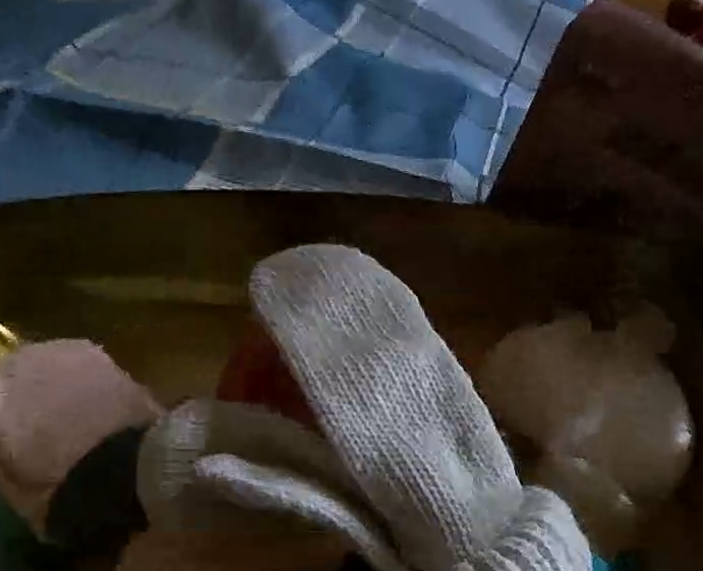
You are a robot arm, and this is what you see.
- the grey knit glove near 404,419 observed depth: 0.102 meters
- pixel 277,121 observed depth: 0.338 meters
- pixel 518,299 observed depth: 0.231 meters
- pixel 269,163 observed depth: 0.307 meters
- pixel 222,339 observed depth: 0.227 meters
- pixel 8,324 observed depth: 0.228 meters
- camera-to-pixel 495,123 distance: 0.362 meters
